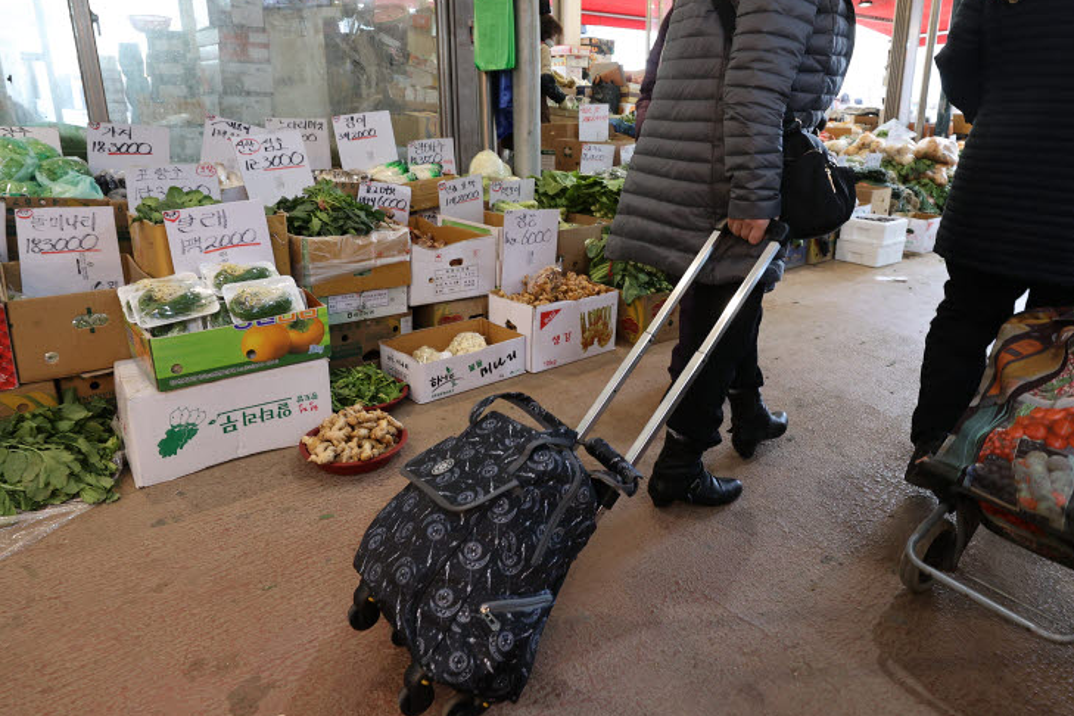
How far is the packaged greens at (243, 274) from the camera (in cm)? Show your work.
Edges: (200, 277), (275, 268)
True size ≈ 27.9 cm
Size in pixels = √((275 − 200)² + (277 − 268)²) = 76 px
Focal length ≈ 670 px
Distance = focal length × true size ÷ size in pixels = 670 × 27.9 ÷ 76 = 246.0 cm
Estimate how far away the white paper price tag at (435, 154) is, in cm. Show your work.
Edges: (406, 156), (454, 156)
True size ≈ 29.3 cm
Size in pixels = 454 − 406 = 48 px
Distance = focal length × true size ÷ size in pixels = 670 × 29.3 ÷ 48 = 409.0 cm
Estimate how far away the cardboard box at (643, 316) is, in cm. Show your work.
Edges: (617, 320), (677, 320)
True size ≈ 33.0 cm
Size in pixels = 677 − 617 = 60 px
Distance = focal length × true size ÷ size in pixels = 670 × 33.0 ÷ 60 = 368.5 cm
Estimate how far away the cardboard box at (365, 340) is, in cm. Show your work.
Edges: (329, 342), (412, 329)
True size ≈ 39.1 cm
Size in pixels = √((412 − 329)² + (342 − 329)²) = 84 px
Distance = focal length × true size ÷ size in pixels = 670 × 39.1 ÷ 84 = 311.9 cm
